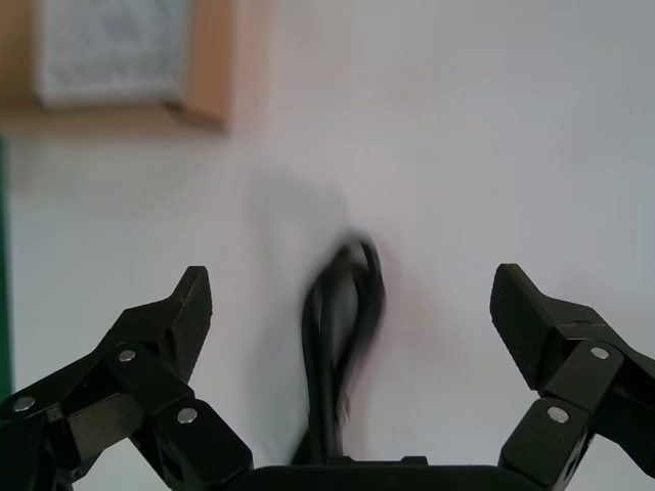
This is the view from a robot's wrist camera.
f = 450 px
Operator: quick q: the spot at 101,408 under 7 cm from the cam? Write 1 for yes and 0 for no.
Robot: 0
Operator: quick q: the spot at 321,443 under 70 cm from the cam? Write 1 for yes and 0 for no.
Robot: 1
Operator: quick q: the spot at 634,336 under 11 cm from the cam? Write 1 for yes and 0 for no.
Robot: 0
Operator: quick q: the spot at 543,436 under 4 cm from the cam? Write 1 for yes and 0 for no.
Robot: 0
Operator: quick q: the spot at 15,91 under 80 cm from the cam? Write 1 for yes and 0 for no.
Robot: 1
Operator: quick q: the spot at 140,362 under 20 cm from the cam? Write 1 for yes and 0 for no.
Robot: 1
